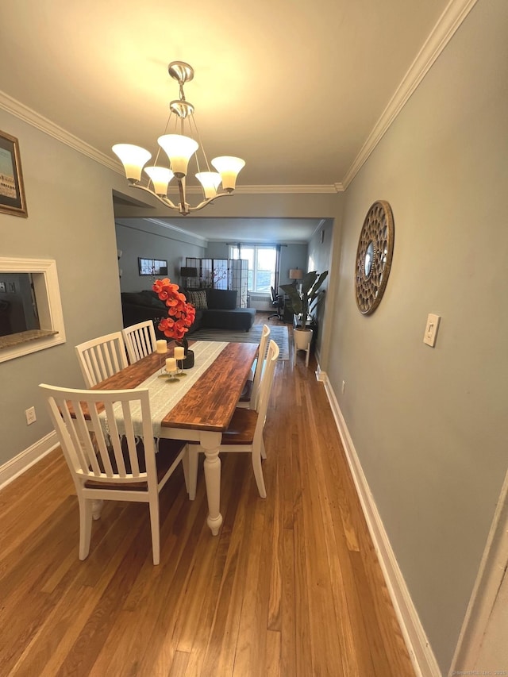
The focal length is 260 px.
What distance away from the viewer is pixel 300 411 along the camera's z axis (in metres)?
2.82

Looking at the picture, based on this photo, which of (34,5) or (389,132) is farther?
(389,132)

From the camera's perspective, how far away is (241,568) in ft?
4.28

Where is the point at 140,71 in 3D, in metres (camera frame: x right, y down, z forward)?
(-0.59, -1.39, 1.37)

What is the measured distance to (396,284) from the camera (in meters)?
1.43

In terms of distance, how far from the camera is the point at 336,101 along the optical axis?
61.4 inches

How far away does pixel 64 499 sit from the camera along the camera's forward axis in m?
1.67

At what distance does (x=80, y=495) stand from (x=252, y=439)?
885mm

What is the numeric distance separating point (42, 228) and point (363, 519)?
9.54 ft

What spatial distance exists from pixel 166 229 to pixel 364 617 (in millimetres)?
6991

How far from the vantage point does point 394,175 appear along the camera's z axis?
1528mm

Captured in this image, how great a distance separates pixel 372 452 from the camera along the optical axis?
162cm

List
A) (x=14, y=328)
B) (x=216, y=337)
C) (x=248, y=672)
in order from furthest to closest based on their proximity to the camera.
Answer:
(x=216, y=337) → (x=14, y=328) → (x=248, y=672)

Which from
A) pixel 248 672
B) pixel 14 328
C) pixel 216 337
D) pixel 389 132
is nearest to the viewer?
pixel 248 672

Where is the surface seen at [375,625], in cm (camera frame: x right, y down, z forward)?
(51, 121, 111)

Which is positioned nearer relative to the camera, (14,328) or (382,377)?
(382,377)

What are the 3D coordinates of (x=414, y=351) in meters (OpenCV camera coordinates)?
(0.72, 0.06, 1.18)

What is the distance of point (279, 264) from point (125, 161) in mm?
7815

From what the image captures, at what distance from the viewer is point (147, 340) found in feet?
7.74

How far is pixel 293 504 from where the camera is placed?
1681 mm

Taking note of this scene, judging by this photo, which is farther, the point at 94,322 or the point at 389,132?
the point at 94,322

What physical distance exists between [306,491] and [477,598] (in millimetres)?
1109

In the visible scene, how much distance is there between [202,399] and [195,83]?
5.74 ft
